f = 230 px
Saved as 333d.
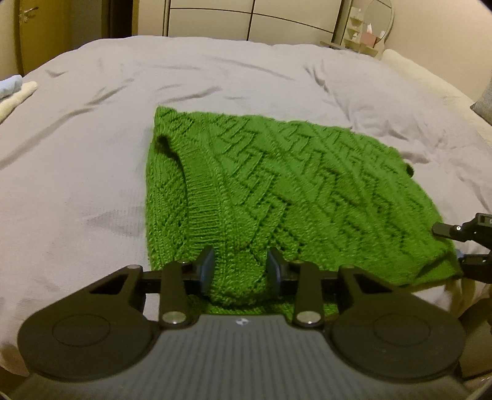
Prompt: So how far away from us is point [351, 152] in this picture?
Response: The range from the camera to point [351, 152] is 27.9 cm.

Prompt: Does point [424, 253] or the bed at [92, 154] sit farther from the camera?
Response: Of point [424, 253] and the bed at [92, 154], the more remote from the camera is the bed at [92, 154].

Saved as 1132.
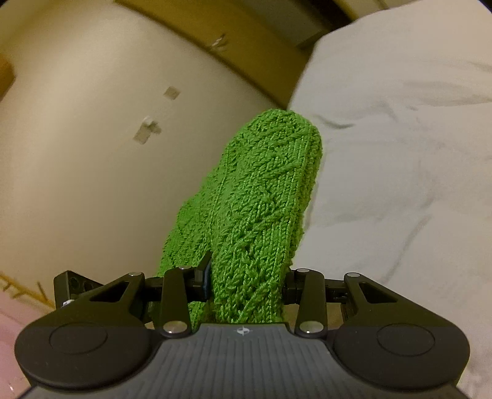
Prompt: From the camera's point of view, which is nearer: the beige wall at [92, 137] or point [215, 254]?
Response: Comparing the beige wall at [92, 137] and point [215, 254], the smaller distance from the camera belongs to point [215, 254].

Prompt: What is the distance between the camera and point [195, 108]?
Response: Point [195, 108] sits 151.9 cm from the camera.

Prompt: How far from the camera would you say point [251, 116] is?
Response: Looking through the camera, point [251, 116] is about 175.9 cm away.

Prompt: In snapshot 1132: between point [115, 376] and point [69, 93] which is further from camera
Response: When point [115, 376] and point [69, 93] are compared by camera distance, the farther is point [69, 93].

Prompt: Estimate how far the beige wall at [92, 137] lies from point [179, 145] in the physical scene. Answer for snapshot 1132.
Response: Between point [179, 145] and the beige wall at [92, 137], the distance is 60.4 cm.

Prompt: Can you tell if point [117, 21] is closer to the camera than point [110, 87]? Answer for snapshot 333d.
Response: no

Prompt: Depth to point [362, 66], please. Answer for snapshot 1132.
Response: Looking through the camera, point [362, 66] is about 61.8 cm away.

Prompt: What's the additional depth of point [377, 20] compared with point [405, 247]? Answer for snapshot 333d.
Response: From the camera, point [377, 20] is more distant than point [405, 247] by 107.8 cm.

